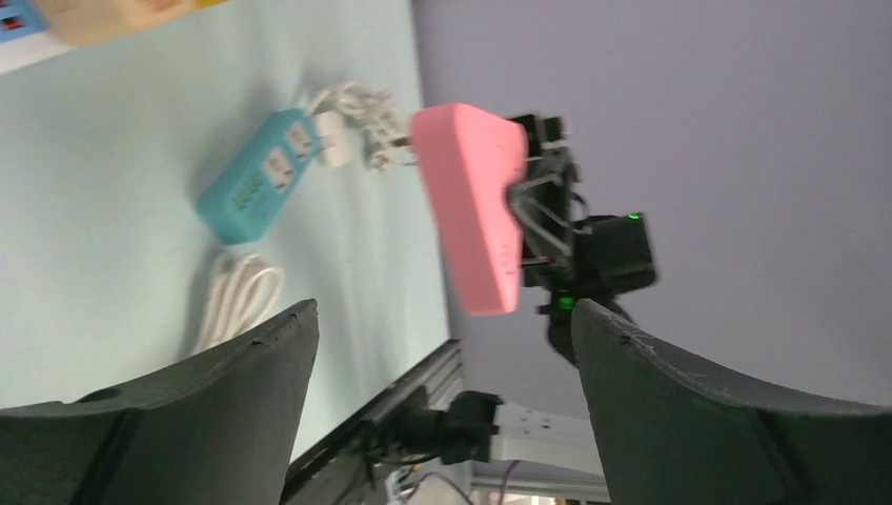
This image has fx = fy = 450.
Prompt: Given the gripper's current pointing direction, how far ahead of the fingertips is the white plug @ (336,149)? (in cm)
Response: Roughly 36.5 centimeters.

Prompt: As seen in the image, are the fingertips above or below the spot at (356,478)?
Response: Above.

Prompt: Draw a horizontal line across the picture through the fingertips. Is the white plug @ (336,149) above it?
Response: Yes.

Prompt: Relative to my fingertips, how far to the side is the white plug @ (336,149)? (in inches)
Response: Left 5.3 inches.

